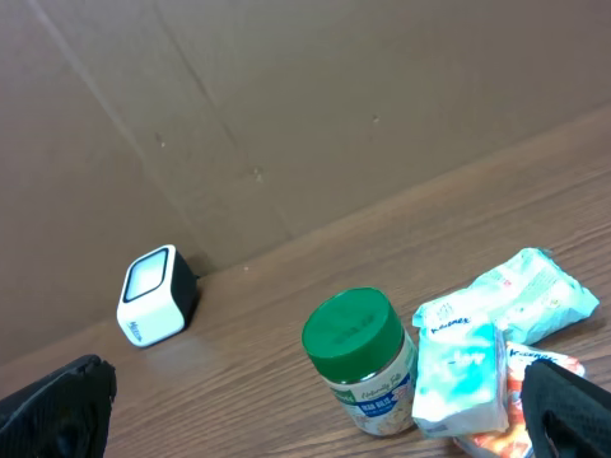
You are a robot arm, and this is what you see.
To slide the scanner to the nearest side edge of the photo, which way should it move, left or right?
left
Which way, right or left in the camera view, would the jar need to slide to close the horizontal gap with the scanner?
left
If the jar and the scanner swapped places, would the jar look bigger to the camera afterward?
no
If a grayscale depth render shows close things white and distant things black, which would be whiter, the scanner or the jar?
the jar
